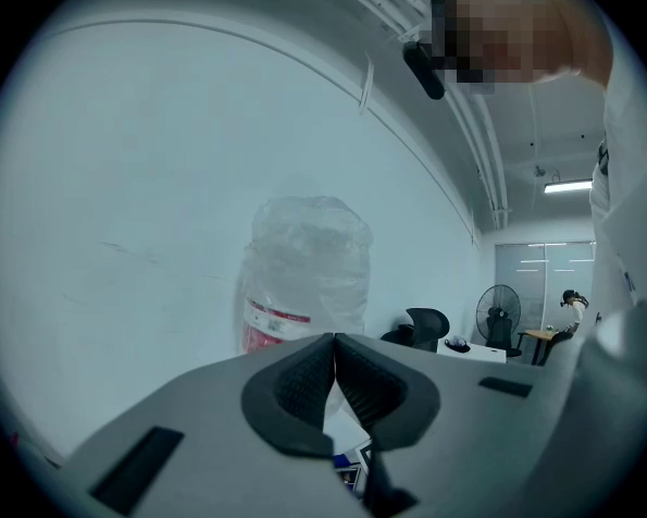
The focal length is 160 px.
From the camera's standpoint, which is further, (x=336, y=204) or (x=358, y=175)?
(x=358, y=175)

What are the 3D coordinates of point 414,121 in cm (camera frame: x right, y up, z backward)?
(75.7, 116.0, -100.5)

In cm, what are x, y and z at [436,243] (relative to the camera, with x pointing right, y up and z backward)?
(83.2, 11.3, -105.2)

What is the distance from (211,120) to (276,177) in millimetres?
264

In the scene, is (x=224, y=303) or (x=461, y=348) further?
(x=461, y=348)

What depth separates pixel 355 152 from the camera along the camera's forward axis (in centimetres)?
60.9

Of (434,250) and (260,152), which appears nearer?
(260,152)

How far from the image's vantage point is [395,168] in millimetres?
772

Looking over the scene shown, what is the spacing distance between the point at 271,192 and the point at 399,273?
0.675 meters

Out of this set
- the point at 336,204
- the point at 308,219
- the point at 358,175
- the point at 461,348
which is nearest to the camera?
the point at 308,219

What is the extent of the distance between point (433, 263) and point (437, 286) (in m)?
0.203

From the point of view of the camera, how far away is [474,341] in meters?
2.495

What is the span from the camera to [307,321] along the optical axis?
225 mm

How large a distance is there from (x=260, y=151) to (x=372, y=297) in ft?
2.160

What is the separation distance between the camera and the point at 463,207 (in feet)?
5.529

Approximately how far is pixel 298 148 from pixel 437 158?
151.6 cm

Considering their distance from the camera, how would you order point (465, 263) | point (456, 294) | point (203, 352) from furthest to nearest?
point (465, 263) > point (456, 294) > point (203, 352)

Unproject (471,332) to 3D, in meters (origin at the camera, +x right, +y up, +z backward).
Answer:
(2.707, -1.389, -2.233)

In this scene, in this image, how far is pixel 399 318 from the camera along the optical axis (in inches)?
30.44

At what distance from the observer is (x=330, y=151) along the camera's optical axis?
54.1cm

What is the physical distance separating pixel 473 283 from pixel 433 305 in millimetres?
1848

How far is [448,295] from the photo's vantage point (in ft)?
4.059

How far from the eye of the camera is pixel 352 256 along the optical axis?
24.8cm
